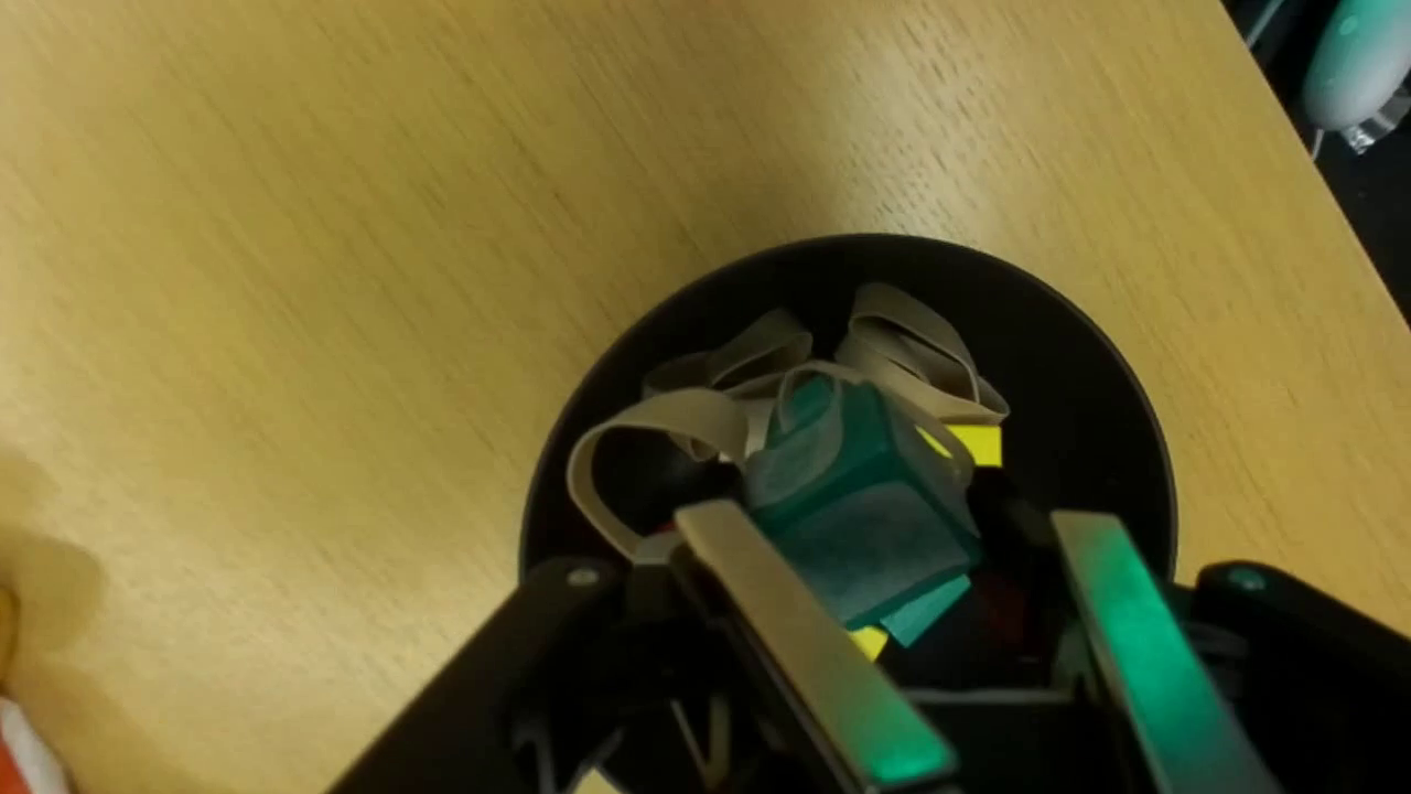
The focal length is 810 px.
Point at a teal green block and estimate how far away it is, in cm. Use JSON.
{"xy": [854, 497], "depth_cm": 13.5}
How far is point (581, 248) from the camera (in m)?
0.259
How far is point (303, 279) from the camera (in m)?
0.258
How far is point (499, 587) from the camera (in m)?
0.276
